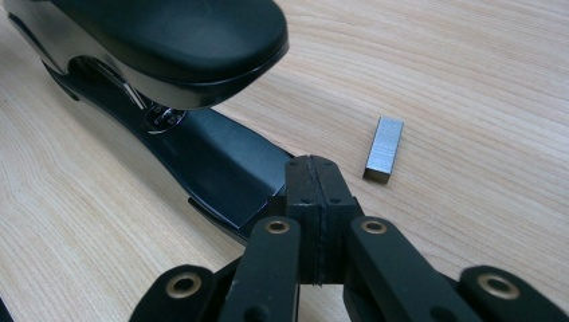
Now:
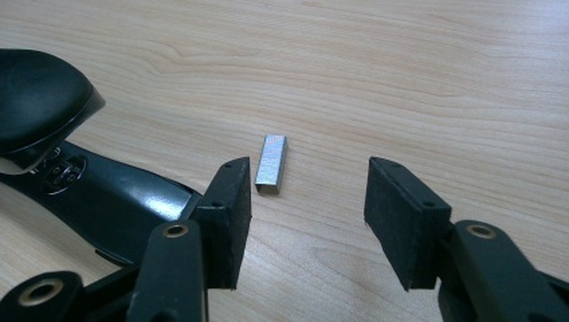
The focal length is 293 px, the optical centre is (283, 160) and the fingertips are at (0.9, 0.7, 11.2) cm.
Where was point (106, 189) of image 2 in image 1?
[204, 139]
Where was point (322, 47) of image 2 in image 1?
[448, 30]
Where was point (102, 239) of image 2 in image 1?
[198, 189]
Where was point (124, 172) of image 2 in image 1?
[224, 125]
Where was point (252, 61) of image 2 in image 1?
[364, 31]
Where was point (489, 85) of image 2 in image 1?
out of view
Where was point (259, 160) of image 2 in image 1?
[370, 143]
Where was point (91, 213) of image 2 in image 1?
[189, 161]
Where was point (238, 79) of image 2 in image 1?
[346, 49]
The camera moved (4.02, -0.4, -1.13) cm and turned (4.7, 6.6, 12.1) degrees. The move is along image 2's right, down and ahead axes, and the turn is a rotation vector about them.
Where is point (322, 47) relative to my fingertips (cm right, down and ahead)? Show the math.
Match in image 1: (448, 30)
Lens distortion: small
Corrected for the turn = (448, 30) rotated by (-4.7, -6.6, -12.1) degrees = (376, 38)
Parallax in x = 376 - 322 = 54 px
Pixels from centre = 376 - 283 = 93 px
Depth = (focal length · move right - pixels from centre · move ahead) / parallax = (293 · 4.02 - 93 · (-1.13)) / 54 = (1177.86 - (-105.09)) / 54 = 1282.95 / 54 = 23.8 cm
Right of the camera = (x - centre x) · depth / focal length = (322 - 283) · 23.8 / 293 = 3.2 cm
Down from the camera = (y - centre y) · depth / focal length = (47 - 160) · 23.8 / 293 = -9.2 cm
From the fingertips = (right, down, depth) - fingertips = (3.2, -9.2, 23.8) - (0.9, 0.7, 11.2) = (2.3, -9.9, 12.6) cm
Would the fingertips close on that exact spot? no
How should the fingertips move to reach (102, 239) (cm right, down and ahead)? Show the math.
Match in image 1: (198, 189)
Lens distortion: small
Corrected for the turn = (198, 189) rotated by (-4.7, -6.6, -12.1) degrees = (170, 237)
Parallax in x = 170 - 102 = 68 px
Pixels from centre = 170 - 283 = -113 px
Depth = (focal length · move right - pixels from centre · move ahead) / parallax = (293 · 4.02 - (-113) · (-1.13)) / 68 = (1177.86 - 127.69) / 68 = 1050.17 / 68 = 15.4 cm
Right of the camera = (x - centre x) · depth / focal length = (102 - 283) · 15.4 / 293 = -9.5 cm
Down from the camera = (y - centre y) · depth / focal length = (239 - 160) · 15.4 / 293 = 4.2 cm
From the fingertips = (right, down, depth) - fingertips = (-9.5, 4.2, 15.4) - (0.9, 0.7, 11.2) = (-10.4, 3.5, 4.2) cm
Would the fingertips close on that exact spot? no
